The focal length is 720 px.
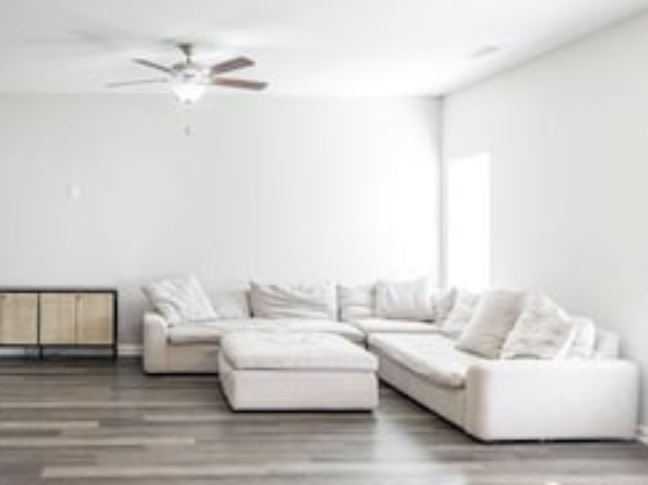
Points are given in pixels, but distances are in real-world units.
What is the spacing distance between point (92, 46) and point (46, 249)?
2.63 metres

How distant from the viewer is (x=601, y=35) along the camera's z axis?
5291 mm

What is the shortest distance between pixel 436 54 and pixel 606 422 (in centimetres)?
285

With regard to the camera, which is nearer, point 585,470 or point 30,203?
point 585,470

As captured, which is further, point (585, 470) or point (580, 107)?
point (580, 107)

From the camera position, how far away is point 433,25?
4959mm

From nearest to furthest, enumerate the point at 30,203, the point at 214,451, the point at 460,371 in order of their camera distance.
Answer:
the point at 214,451
the point at 460,371
the point at 30,203

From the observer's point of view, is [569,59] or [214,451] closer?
[214,451]

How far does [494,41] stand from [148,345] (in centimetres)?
371

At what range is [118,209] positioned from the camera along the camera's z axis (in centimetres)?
705

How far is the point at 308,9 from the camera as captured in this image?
14.7 ft

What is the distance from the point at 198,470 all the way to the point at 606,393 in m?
2.59

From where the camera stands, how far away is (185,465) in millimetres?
3911

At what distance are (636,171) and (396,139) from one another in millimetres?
3072

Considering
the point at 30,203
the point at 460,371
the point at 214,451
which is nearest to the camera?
the point at 214,451

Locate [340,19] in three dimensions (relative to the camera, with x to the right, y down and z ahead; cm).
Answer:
(6, -145, 473)

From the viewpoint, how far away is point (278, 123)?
744cm

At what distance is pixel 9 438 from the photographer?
4135mm

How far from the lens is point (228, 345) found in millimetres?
5477

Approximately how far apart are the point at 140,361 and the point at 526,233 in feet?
11.9

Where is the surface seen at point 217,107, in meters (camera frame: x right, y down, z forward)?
(-1.14, -1.39, 7.25)

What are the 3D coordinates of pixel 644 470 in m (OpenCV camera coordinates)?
(1.64, 1.22, 4.38)

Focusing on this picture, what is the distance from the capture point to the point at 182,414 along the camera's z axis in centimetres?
498
